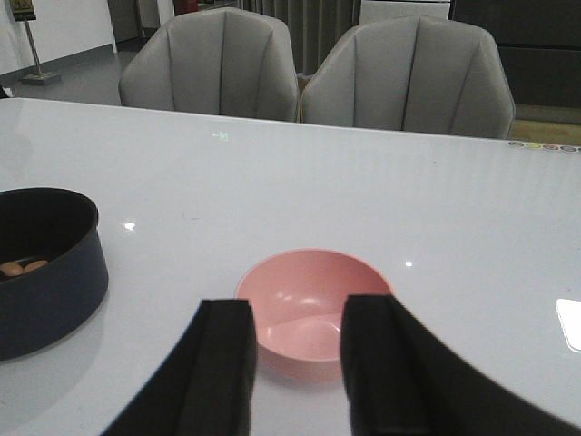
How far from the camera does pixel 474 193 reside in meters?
0.647

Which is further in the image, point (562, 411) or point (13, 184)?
point (13, 184)

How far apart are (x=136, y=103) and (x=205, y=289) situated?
0.862m

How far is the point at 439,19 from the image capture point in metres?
1.089

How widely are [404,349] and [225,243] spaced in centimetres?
45.8

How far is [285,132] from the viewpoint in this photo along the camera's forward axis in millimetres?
866

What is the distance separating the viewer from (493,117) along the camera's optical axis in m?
0.964

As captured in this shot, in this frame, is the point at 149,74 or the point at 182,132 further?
the point at 149,74

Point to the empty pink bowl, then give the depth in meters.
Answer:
(313, 300), 0.424 meters

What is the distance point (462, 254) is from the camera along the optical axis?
0.519 meters

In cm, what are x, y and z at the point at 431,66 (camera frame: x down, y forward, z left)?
(-33.5, 107.2, -34.3)

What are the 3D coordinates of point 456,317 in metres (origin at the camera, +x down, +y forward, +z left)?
(0.105, 0.431, -0.161)

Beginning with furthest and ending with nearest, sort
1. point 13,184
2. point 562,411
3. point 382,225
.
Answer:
1. point 13,184
2. point 382,225
3. point 562,411

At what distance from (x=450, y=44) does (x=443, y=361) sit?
1.101 meters

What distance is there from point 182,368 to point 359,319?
42mm

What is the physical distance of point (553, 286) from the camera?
47.1 centimetres

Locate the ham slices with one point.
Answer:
(10, 269)

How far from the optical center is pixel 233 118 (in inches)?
36.84

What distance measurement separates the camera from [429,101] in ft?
3.564
